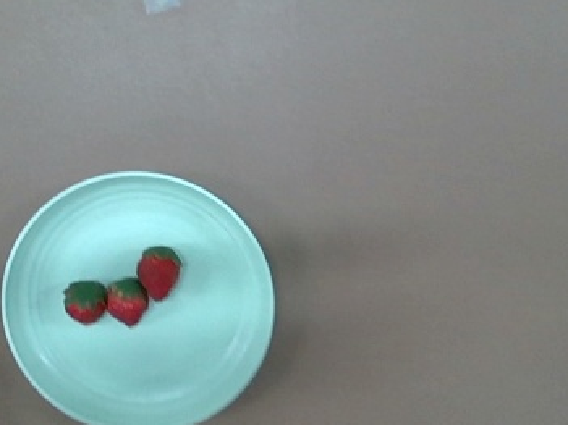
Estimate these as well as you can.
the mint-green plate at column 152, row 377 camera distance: 48.8 centimetres.
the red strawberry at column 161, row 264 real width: 3.2 centimetres.
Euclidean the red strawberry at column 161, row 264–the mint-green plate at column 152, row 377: 10.1 centimetres.
